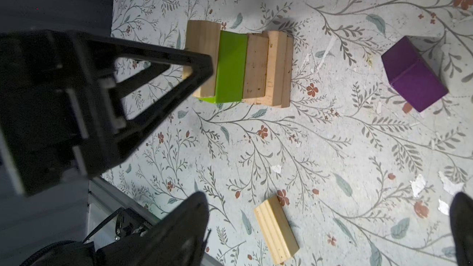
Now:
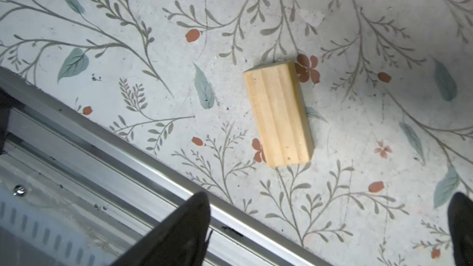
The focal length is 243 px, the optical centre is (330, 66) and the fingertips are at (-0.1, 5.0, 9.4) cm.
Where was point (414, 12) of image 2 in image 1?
[315, 151]
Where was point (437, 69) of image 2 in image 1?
[336, 179]
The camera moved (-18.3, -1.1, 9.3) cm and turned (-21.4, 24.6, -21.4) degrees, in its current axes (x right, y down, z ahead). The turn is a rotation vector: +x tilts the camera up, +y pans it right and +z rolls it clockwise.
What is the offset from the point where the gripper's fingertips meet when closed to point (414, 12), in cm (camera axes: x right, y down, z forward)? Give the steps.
Same point in image 1: (315, 151)
Lens distortion: small
Corrected for the turn = (315, 151) rotated by (21.4, -24.6, 21.4) degrees = (188, 30)
Parallax in x = 188 - 414 = -226 px
Pixels from centre = 188 - 330 = -142 px
Depth = (focal length · move right - pixels from centre · move ahead) / parallax = (243 · (-18.3) - (-142) · 9.3) / (-226) = (-4446.9 - (-1320.6)) / (-226) = -3126.3 / (-226) = 13.8 cm
Right of the camera ≈ 4.8 cm
Down from the camera ≈ -2.9 cm
From the fingertips = (right, down, depth) - fingertips = (4.8, -2.9, 13.8) - (-0.1, 5.0, 9.4) = (4.9, -7.9, 4.4) cm
Would closing now pinch that exact spot? no
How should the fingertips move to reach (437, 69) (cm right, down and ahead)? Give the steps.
Same point in image 1: (336, 179)
Lens distortion: small
Corrected for the turn = (336, 179) rotated by (21.4, -24.6, 21.4) degrees = (205, 63)
Parallax in x = 205 - 437 = -232 px
Pixels from centre = 205 - 330 = -125 px
Depth = (focal length · move right - pixels from centre · move ahead) / parallax = (243 · (-18.3) - (-125) · 9.3) / (-232) = (-4446.9 - (-1162.5)) / (-232) = -3284.4 / (-232) = 14.2 cm
Right of the camera = (x - centre x) · depth / focal length = (437 - 330) · 14.2 / 243 = 6.3 cm
Down from the camera = (y - centre y) · depth / focal length = (69 - 66) · 14.2 / 243 = 0.2 cm
From the fingertips = (right, down, depth) - fingertips = (6.3, 0.2, 14.2) - (-0.1, 5.0, 9.4) = (6.4, -4.8, 4.8) cm
Would closing now pinch that exact spot? no
